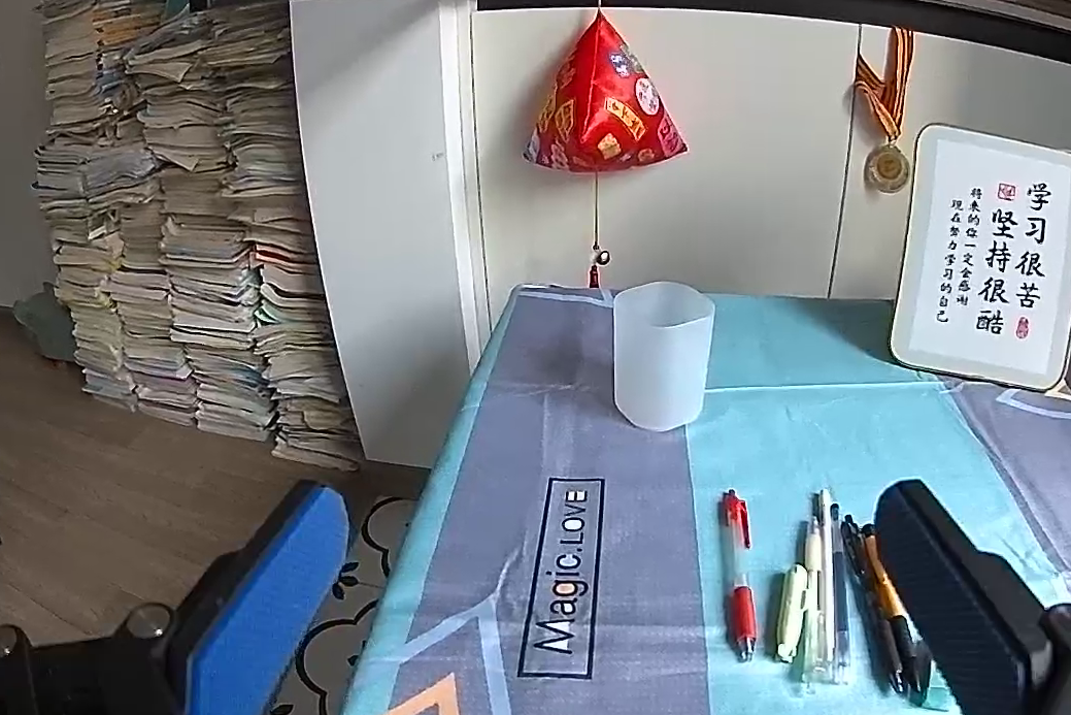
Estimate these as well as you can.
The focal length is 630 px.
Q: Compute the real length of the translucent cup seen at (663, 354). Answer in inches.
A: I'd put the translucent cup seen at (663, 354) at 4.6 in.
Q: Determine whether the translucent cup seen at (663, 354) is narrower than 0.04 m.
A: no
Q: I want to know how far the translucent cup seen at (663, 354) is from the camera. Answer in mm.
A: It's about 452 mm away.
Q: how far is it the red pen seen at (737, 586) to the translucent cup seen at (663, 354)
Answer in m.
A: Estimated: 0.173 m.
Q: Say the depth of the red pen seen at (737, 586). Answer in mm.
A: Looks like 349 mm.
